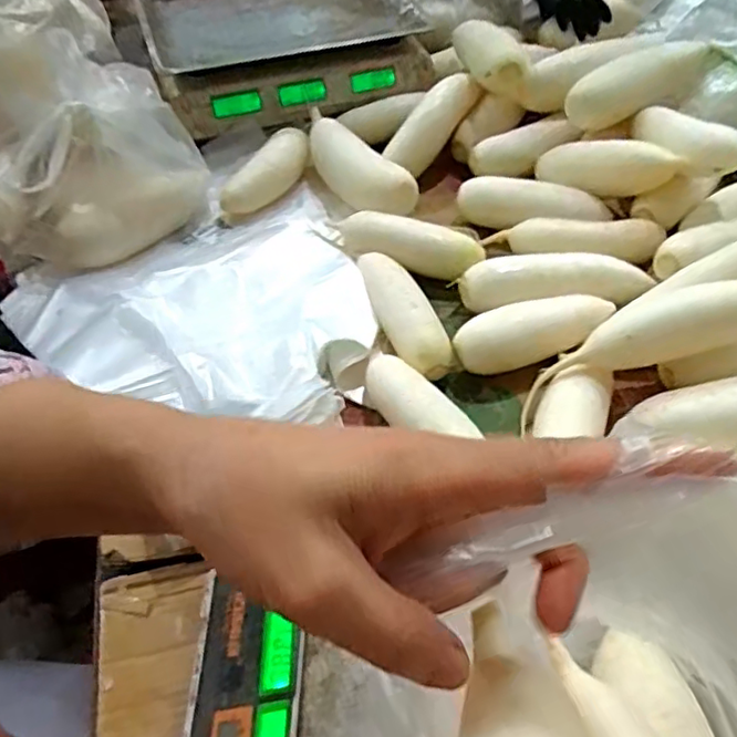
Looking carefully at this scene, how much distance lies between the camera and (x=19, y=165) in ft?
2.052

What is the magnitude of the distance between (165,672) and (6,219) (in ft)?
1.433

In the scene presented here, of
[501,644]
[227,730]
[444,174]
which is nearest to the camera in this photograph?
[501,644]

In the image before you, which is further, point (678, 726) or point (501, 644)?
point (678, 726)

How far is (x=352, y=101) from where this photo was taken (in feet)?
2.717

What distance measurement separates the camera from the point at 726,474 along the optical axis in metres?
0.168

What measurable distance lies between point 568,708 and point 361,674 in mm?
180

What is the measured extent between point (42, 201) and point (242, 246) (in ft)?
0.619

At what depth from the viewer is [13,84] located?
2.054 feet

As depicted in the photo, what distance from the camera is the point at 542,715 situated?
0.200 metres

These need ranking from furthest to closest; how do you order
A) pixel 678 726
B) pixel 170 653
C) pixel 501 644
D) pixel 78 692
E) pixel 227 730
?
pixel 78 692 → pixel 170 653 → pixel 227 730 → pixel 678 726 → pixel 501 644

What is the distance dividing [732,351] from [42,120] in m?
0.648

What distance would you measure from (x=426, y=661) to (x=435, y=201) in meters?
0.680

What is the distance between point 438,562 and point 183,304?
0.483 metres

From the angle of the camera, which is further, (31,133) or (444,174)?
(444,174)

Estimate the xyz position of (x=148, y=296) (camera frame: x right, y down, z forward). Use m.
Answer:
(-0.202, -0.067, 0.612)

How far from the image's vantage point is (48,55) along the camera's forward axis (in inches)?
25.31

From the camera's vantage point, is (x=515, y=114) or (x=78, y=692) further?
(x=515, y=114)

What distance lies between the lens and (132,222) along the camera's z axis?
2.194ft

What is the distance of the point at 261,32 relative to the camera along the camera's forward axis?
0.857 metres

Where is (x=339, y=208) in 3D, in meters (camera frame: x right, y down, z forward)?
(-0.034, -0.186, 0.772)

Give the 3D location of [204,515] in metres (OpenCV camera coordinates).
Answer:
(-0.047, 0.042, 0.190)

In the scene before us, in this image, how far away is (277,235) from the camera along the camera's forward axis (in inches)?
27.46
